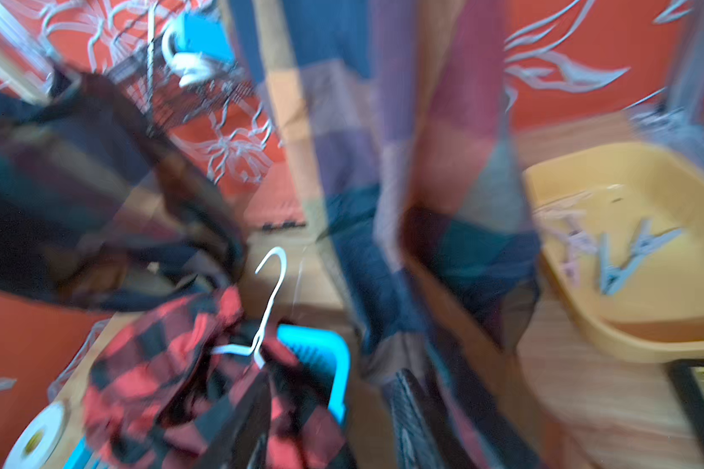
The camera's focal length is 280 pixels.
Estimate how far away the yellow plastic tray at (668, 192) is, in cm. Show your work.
Physical span ≈ 24.9 cm
Edge pixels: (633, 143), (648, 361)
Span in the image = √((648 − 633)² + (361 − 143)²) = 219 px
Depth = focal length × physical span / span in the image = 280 × 24.9 / 219 = 31.8 cm
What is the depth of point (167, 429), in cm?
28.5
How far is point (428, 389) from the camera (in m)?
0.287
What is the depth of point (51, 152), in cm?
42.5
